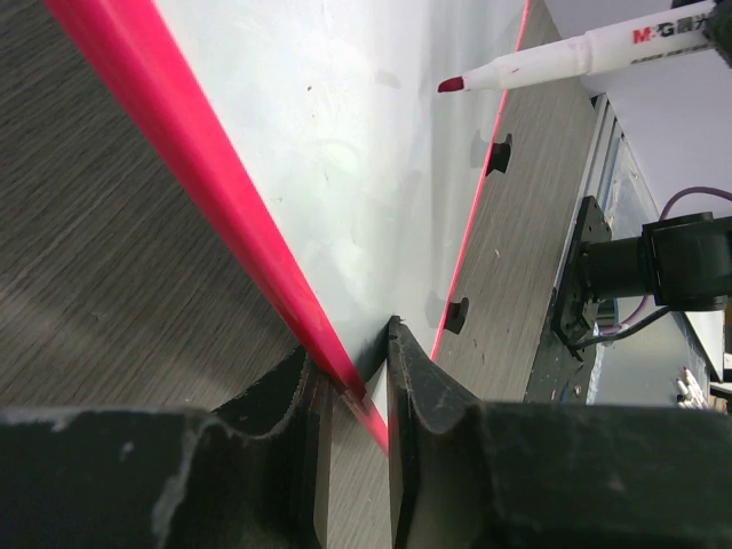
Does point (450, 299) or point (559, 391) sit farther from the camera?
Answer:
point (559, 391)
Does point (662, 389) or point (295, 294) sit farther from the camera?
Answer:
point (662, 389)
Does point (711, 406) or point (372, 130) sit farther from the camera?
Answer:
point (711, 406)
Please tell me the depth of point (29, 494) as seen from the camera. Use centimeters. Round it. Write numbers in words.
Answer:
three centimetres
